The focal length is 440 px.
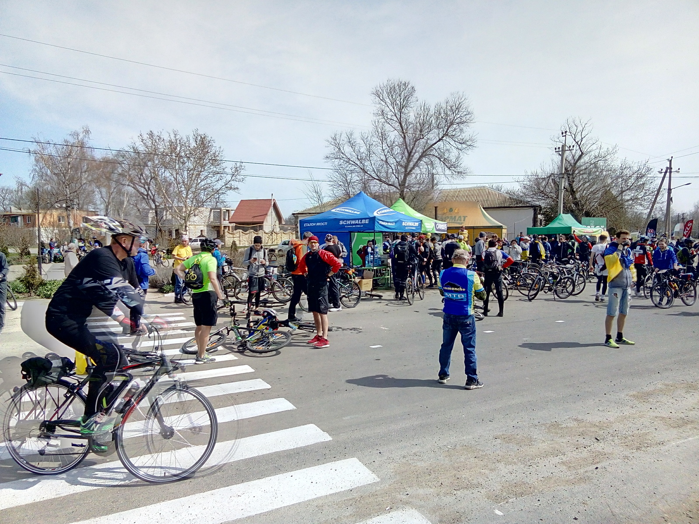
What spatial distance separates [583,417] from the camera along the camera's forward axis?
475 cm

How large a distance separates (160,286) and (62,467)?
12.8 meters

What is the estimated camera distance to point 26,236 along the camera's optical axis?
942 inches

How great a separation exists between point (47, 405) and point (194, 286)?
3.09 metres

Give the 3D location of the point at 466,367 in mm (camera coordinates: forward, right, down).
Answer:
(5605, 1486, 1347)

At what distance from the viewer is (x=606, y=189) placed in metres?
45.7

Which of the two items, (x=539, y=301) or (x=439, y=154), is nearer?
(x=539, y=301)

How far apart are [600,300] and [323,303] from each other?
378 inches

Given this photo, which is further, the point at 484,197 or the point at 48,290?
the point at 484,197

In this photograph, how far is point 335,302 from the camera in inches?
446

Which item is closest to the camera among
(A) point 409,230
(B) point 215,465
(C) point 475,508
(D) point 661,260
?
(C) point 475,508

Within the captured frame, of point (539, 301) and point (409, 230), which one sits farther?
point (409, 230)

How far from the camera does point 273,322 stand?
300 inches

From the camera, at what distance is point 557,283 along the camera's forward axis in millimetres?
13797

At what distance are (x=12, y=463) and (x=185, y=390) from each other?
1757mm

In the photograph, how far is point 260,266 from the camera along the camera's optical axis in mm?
11195

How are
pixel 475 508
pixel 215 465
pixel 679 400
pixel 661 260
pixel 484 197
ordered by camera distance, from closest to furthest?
1. pixel 475 508
2. pixel 215 465
3. pixel 679 400
4. pixel 661 260
5. pixel 484 197

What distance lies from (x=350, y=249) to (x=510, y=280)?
6370 mm

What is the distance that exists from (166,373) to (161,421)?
0.38 m

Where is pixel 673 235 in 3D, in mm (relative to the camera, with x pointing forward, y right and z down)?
(38531, 28318, -2311)

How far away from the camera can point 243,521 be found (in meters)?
3.01

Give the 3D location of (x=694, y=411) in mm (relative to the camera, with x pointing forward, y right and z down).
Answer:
(4910, 3842, 1667)

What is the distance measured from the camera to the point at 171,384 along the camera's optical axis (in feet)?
11.6
